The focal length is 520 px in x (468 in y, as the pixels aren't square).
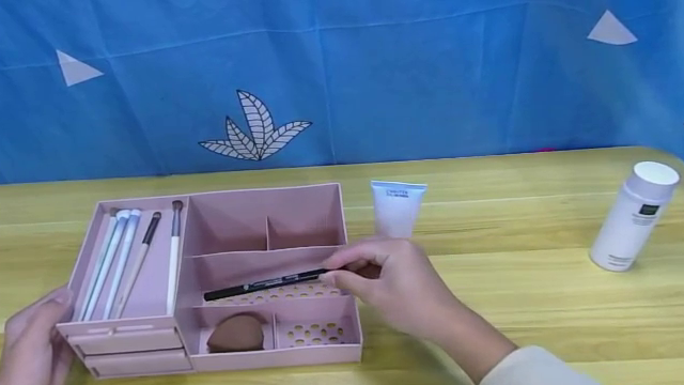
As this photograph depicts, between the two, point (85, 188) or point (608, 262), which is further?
point (85, 188)

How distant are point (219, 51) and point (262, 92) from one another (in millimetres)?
81

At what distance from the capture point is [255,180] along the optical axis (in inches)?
29.10

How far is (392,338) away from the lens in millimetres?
532

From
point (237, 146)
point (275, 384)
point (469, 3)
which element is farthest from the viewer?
point (237, 146)

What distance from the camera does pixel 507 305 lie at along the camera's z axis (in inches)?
22.21

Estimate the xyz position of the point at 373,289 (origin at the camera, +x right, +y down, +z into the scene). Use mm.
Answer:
(24, 88, 450)

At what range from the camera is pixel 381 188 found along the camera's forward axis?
0.541 meters

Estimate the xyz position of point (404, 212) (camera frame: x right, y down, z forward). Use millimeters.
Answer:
(62, 22, 547)

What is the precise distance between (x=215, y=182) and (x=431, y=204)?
0.297 metres

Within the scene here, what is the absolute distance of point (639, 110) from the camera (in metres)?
0.707

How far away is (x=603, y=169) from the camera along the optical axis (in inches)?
29.11

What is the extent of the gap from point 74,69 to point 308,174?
0.342 m

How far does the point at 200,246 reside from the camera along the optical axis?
590 millimetres

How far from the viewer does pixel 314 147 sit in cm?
71.7

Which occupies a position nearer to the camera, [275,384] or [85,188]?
[275,384]

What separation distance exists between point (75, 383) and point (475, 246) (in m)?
0.450

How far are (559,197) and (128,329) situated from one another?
533 millimetres

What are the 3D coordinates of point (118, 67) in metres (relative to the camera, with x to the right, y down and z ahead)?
(-0.264, -0.163, 0.575)

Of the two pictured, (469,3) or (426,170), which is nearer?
(469,3)

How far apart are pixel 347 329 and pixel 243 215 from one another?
16.7 cm

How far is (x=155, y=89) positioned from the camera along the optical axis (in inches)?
23.93

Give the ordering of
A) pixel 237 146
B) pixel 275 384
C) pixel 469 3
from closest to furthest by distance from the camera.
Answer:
pixel 275 384
pixel 469 3
pixel 237 146
